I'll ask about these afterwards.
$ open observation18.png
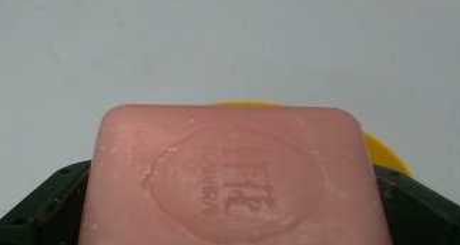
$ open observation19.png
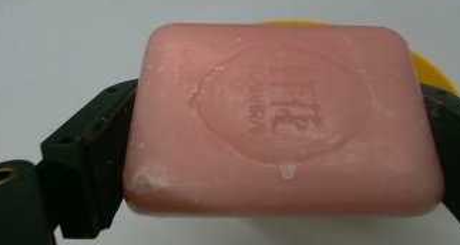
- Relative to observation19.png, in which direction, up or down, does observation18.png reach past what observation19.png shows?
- Up.
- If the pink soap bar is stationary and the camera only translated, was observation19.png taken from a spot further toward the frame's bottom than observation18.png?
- Yes.
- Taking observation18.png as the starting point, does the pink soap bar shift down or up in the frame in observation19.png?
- Up.
